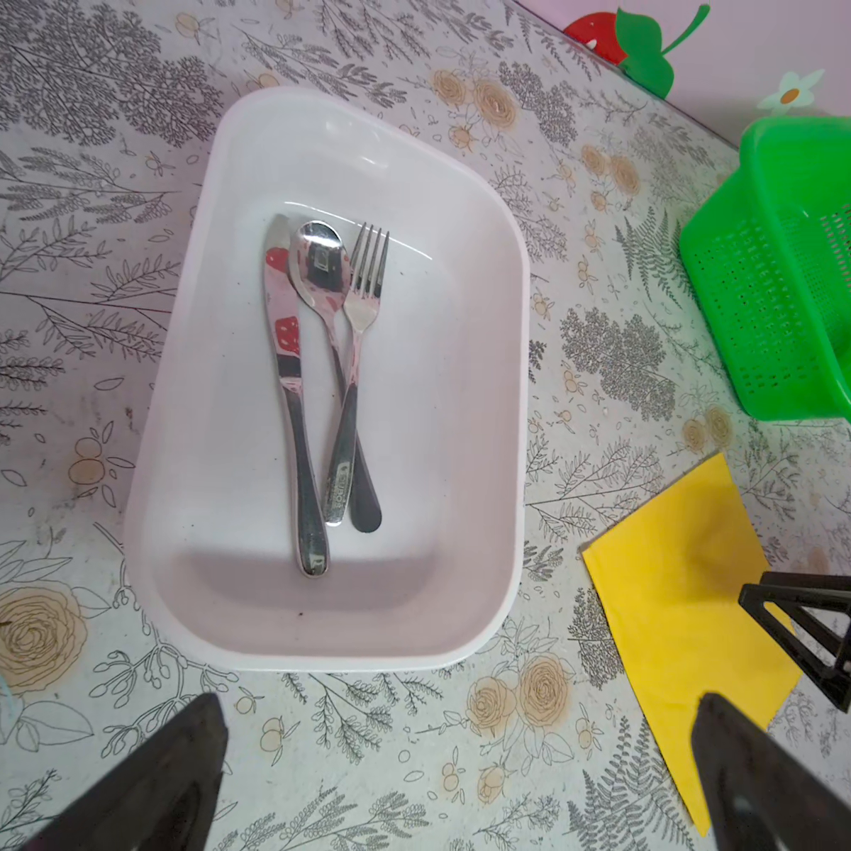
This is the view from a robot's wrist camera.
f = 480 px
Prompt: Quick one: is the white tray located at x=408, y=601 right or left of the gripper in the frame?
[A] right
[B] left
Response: B

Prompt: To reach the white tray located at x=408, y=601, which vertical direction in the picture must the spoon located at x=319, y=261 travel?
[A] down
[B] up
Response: A

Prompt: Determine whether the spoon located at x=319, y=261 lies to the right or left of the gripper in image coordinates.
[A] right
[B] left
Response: B

